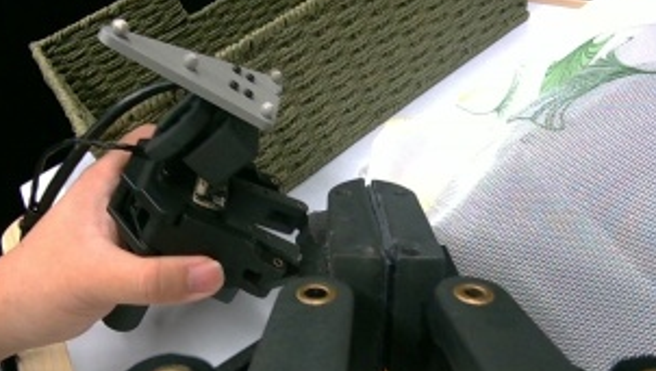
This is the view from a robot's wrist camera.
1. Need to know the nearer one: point (216, 126) or point (550, 16).
Pretty sure it's point (216, 126).
2. Give me the difference in range between point (261, 122) and point (398, 317), the first being farther.
109 mm more distance.
3. please estimate depth for point (124, 181)
207 mm.
4. Estimate how far point (550, 16) lies from point (216, 126) in the physical scene.
364 mm
5. Compute the depth of point (74, 278) in camera coordinates.
206 mm.
6. Kindly provide the distance between point (124, 181) and point (74, 278).
I'd say 48 mm.
7. distance point (261, 122) and point (398, 317)
About 125 mm, straight-line.
